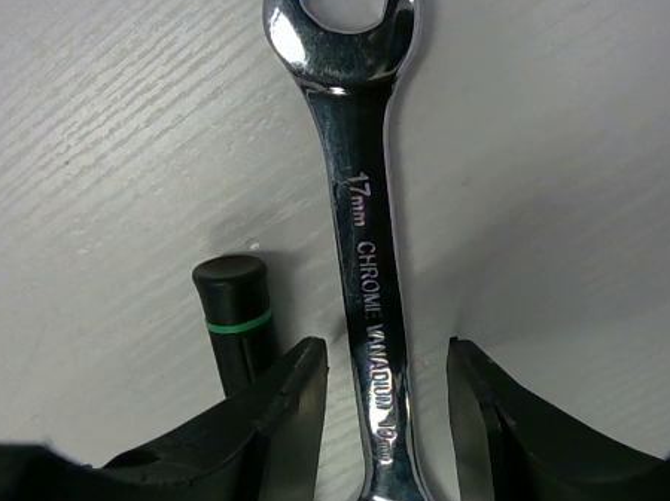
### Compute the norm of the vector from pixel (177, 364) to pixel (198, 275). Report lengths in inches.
The distance is about 1.5 in.

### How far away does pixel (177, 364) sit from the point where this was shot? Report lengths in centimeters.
16.6 cm or so.

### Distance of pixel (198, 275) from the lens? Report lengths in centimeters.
I'd estimate 14.2 cm.

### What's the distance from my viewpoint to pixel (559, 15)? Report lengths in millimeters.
120 mm from the camera.

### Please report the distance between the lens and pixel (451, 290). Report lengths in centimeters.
The camera is 14.4 cm from pixel (451, 290).

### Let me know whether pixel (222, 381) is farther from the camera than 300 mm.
No

